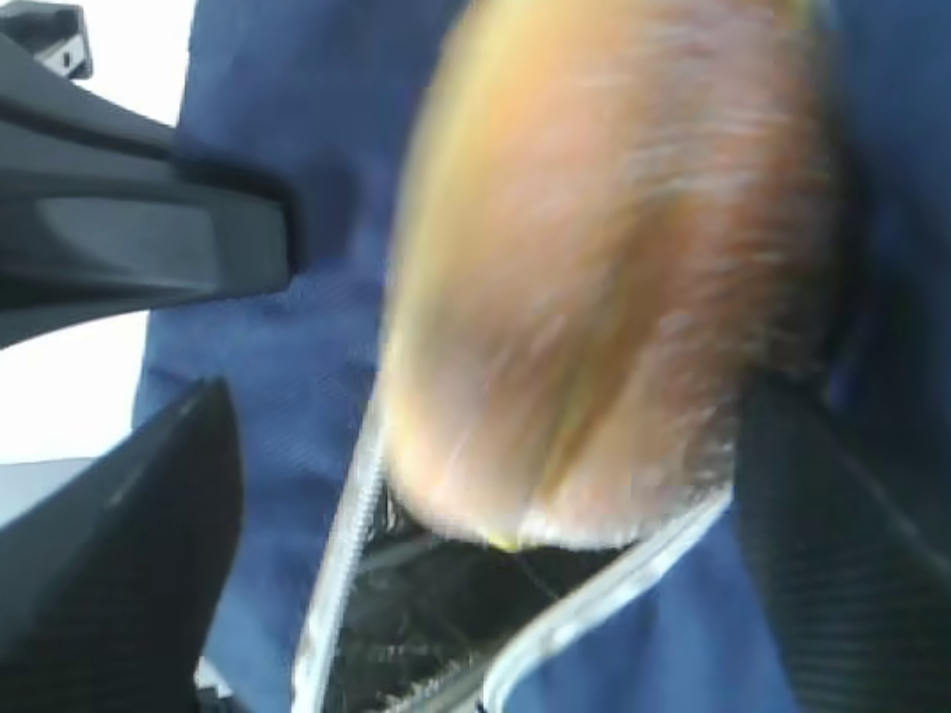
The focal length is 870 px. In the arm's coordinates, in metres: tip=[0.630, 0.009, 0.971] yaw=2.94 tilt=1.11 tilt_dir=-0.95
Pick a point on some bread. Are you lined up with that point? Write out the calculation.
Bread: pixel (614, 216)
Going straight down, the gripper lands at: (484, 436)
Gap right in the image ≈ 0.026 m
Gap up in the image ≈ 0.027 m
Image right, in the arm's axes = (cos(yaw), sin(yaw)) = (cos(2.94), sin(2.94)) = (-0.980, 0.200)
Image up, in the arm's axes = (-sin(yaw), cos(yaw)) = (-0.200, -0.980)
Move = gap right * image right + gap up * image up = 0.026 * (-0.980, 0.200) + 0.027 * (-0.200, -0.980) = (-0.031, -0.021) m
Target = tip + move = (0.630, 0.009) + (-0.031, -0.021) = (0.599, -0.012) m
Distance to move = sqrt((-0.031)^2 + (-0.021)^2) = 0.037 m
Lined up (within 0.02 m)? 0.037 >= 0.02, so no
